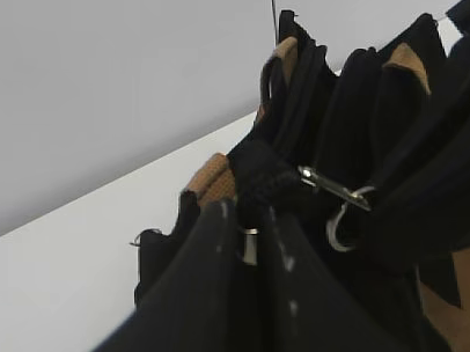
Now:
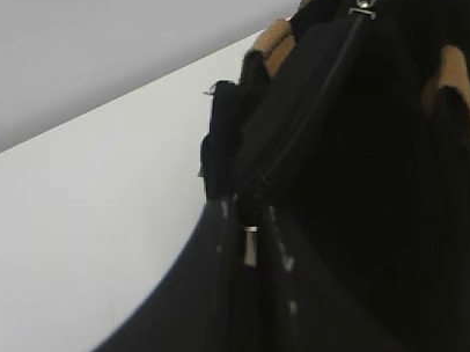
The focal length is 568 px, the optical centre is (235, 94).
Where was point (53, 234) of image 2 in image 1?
[15, 343]
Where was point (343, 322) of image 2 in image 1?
on the gripper
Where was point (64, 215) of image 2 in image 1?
[27, 322]
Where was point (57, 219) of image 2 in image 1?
[19, 326]
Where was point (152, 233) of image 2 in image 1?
hidden
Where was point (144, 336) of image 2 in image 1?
on the gripper
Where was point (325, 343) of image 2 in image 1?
on the gripper
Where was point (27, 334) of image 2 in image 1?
out of view
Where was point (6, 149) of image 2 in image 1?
out of view
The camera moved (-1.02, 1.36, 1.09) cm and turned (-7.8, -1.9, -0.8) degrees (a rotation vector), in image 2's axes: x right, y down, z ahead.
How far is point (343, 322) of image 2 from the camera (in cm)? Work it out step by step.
Same point in image 1: it moves with the camera, so can't triangulate
Depth by eye ~ 7.6 cm
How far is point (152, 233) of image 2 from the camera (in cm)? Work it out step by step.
Same point in image 1: hidden, so can't triangulate
Depth by eye ~ 40.4 cm
